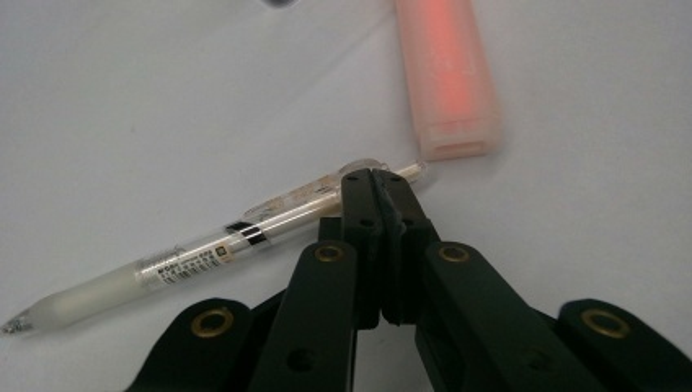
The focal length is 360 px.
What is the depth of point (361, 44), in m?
0.144
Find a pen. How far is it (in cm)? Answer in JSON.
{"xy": [212, 249], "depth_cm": 11.5}
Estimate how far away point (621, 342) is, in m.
0.054
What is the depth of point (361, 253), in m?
0.077
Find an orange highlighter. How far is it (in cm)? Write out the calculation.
Location: (448, 77)
Edges: (407, 83), (488, 69)
Size in the image = sqrt((488 - 407)^2 + (83 - 69)^2) = 82 px
Physical size ≈ 2.6 cm
Distance from the camera = focal length * physical size / size in the image = 360 * 2.6 / 82 = 11.4 cm
